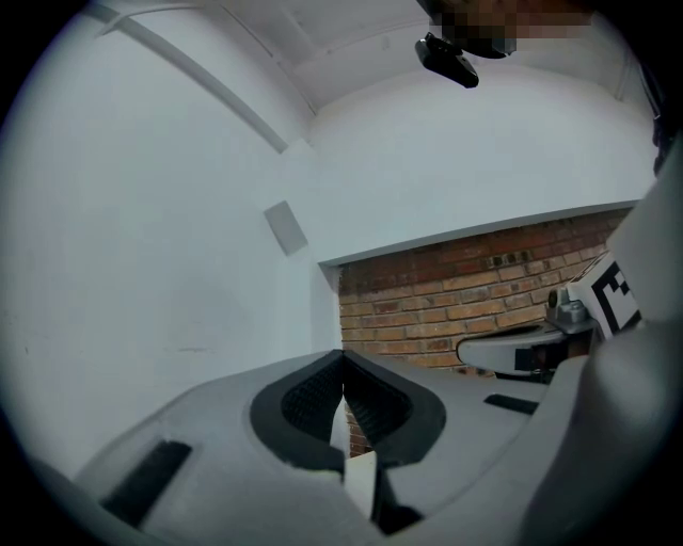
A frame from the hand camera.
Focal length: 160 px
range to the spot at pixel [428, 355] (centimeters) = 54.8
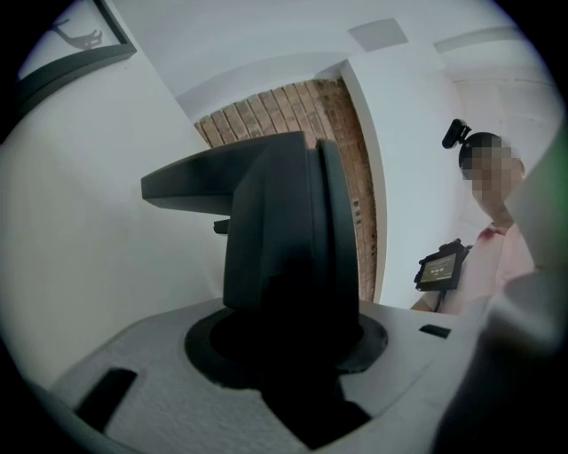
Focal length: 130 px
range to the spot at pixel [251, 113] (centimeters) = 49.2
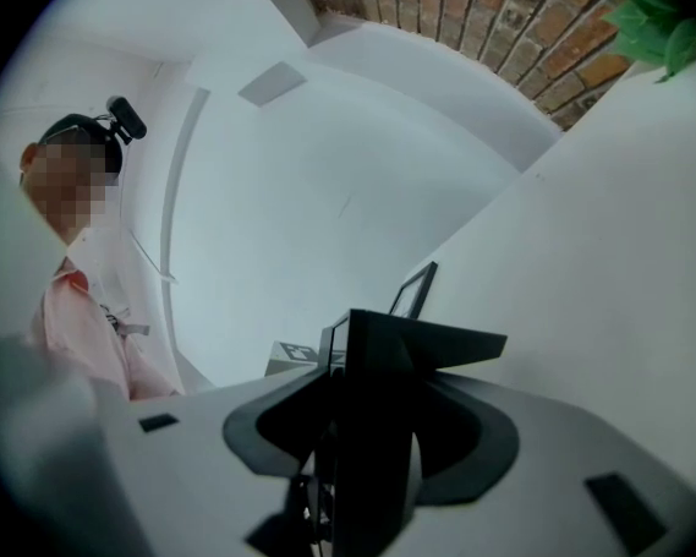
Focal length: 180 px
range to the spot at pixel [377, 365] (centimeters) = 8.3
